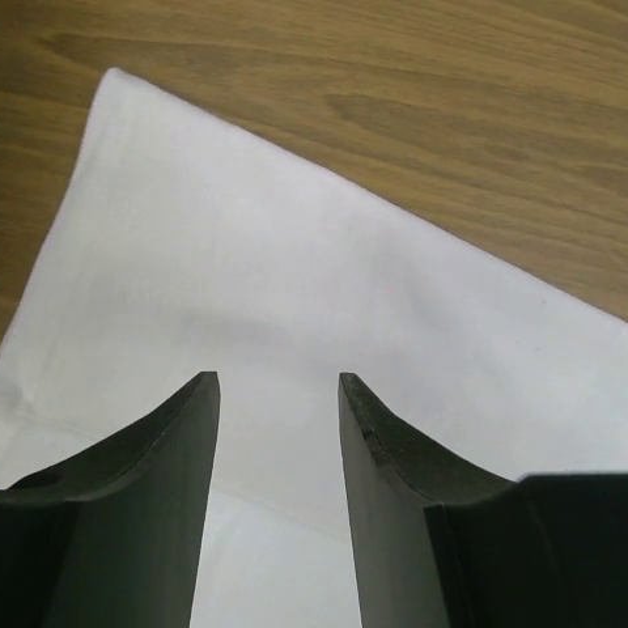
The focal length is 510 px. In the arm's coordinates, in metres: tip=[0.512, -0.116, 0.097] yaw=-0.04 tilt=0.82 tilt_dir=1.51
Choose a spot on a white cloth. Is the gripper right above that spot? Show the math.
White cloth: at (204, 249)
Going straight down, the gripper lands at: (279, 354)
Offset right in the image: about -0.032 m
Offset up in the image: about 0.046 m
Image right, in the arm's axes = (cos(yaw), sin(yaw)) = (cos(-0.04), sin(-0.04)) = (0.999, -0.040)
Image up, in the arm's axes = (-sin(yaw), cos(yaw)) = (0.040, 0.999)
Move = offset right * image right + offset up * image up = -0.032 * (0.999, -0.040) + 0.046 * (0.040, 0.999) = (-0.030, 0.047) m
New position = tip + move = (0.512, -0.116) + (-0.030, 0.047) = (0.482, -0.069) m
Length of the move = sqrt((-0.030)^2 + 0.047^2) = 0.056 m
Lined up (within 0.02 m)? 0.056 >= 0.02, so no
